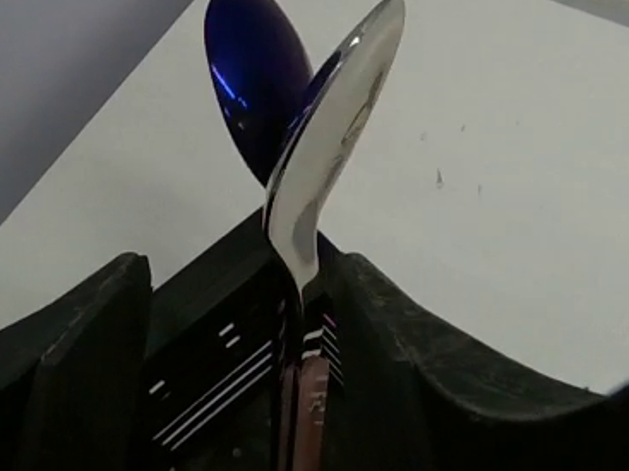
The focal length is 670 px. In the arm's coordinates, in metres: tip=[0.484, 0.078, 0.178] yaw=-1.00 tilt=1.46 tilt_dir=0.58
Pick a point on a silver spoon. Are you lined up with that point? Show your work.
Silver spoon: pixel (345, 88)
Spot straight below the gripper: (282, 430)
Error right in the picture ≈ 0.025 m
Error up in the picture ≈ 0.027 m
Picture right, in the arm's axes = (cos(yaw), sin(yaw)) = (cos(-1.00), sin(-1.00)) = (0.540, -0.841)
Picture up, in the arm's axes = (-sin(yaw), cos(yaw)) = (0.841, 0.540)
Move = error right × picture right + error up × picture up = 0.025 × (0.540, -0.841) + 0.027 × (0.841, 0.540) = (0.036, -0.006) m
Goal = tip + move = (0.484, 0.078) + (0.036, -0.006) = (0.520, 0.072) m
Length of the move = √(0.036² + (-0.006)²) = 0.036 m
Lined up (within 0.02 m)? 0.036 ≥ 0.02, so no
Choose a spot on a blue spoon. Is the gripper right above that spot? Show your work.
Blue spoon: pixel (256, 57)
Spot straight below the gripper: (282, 430)
Error right in the picture ≈ 0.006 m (measured parallel to the ground, though from here the point appears left of the landing spot)
Error up in the picture ≈ 0.043 m
Picture right, in the arm's axes = (cos(yaw), sin(yaw)) = (cos(-1.00), sin(-1.00)) = (0.540, -0.841)
Picture up, in the arm's axes = (-sin(yaw), cos(yaw)) = (0.841, 0.540)
Move = error right × picture right + error up × picture up = 0.006 × (0.540, -0.841) + 0.043 × (0.841, 0.540) = (0.039, 0.018) m
Goal = tip + move = (0.484, 0.078) + (0.039, 0.018) = (0.523, 0.096) m
Length of the move = √(0.039² + 0.018²) = 0.043 m
Lined up (within 0.02 m)? 0.043 ≥ 0.02, so no
